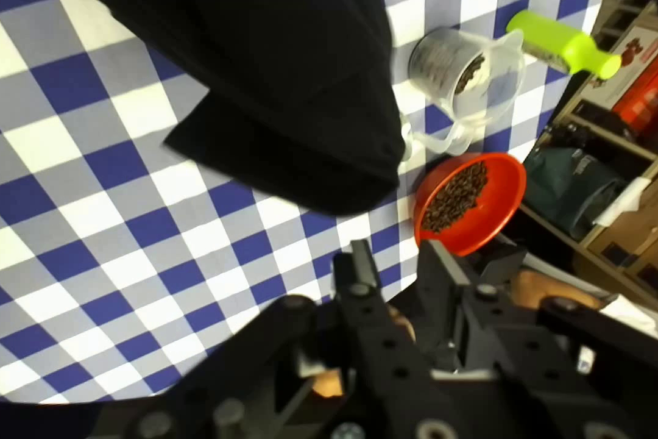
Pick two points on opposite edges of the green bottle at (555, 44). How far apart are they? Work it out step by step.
Physical size ≈ 13.4 cm
Opposite edges: (507, 25), (617, 70)
Size in the image = √((617 − 507)² + (70 − 25)²) = 119 px
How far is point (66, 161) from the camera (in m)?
0.415
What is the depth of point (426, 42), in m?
0.482
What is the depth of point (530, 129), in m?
0.657
